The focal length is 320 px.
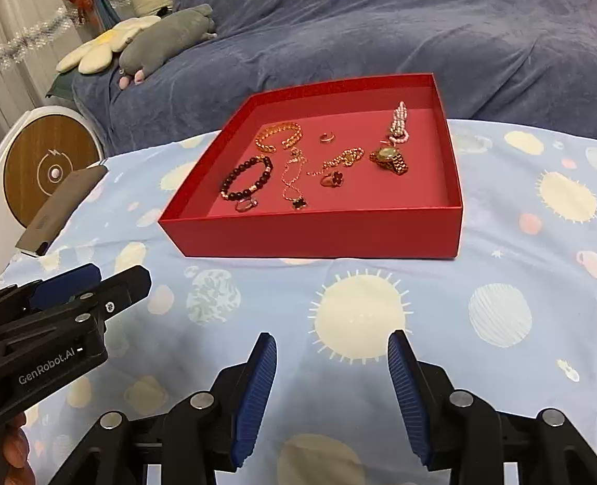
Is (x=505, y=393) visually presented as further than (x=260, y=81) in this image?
No

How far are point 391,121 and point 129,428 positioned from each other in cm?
37.9

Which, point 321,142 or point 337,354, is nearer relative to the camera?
point 337,354

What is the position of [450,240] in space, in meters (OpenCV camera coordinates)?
(0.101, -0.002, 0.197)

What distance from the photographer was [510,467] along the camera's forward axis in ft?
0.370

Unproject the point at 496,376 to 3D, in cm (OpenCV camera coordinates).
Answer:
(11.7, 8.0, 15.2)

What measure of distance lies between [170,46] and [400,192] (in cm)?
117.2

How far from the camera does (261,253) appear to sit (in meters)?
0.259

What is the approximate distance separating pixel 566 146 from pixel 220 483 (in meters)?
0.453

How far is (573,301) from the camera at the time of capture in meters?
0.158

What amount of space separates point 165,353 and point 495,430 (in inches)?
9.27

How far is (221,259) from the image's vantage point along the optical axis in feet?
0.905

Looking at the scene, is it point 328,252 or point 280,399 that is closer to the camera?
point 280,399

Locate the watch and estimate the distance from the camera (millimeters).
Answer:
(389, 160), 282 millimeters

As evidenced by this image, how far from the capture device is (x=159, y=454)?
64 millimetres

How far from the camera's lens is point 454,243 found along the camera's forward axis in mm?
198

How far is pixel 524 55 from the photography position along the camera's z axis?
51.8 cm

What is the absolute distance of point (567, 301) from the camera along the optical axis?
0.160 meters
